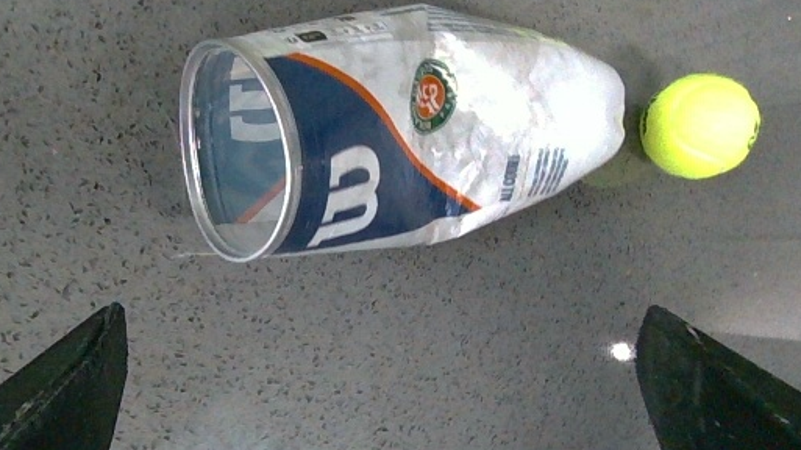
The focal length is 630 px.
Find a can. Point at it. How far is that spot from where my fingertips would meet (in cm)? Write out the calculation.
Where the fingertips would meet: at (374, 332), depth ≈ 10.2 cm
Can: at (402, 125), depth ≈ 20.5 cm
Forward = object depth - fingertip depth = 20.5 - 10.2 = 10.3 cm
Right of the fingertips ≈ 1.8 cm
Down from the fingertips ≈ -4.6 cm
Total distance = √(forward² + right² + down²) = √(10.3² + 1.8² + (-4.6)²) = 11.4 cm
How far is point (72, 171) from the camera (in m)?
0.21
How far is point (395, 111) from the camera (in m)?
0.20
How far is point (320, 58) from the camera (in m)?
0.19
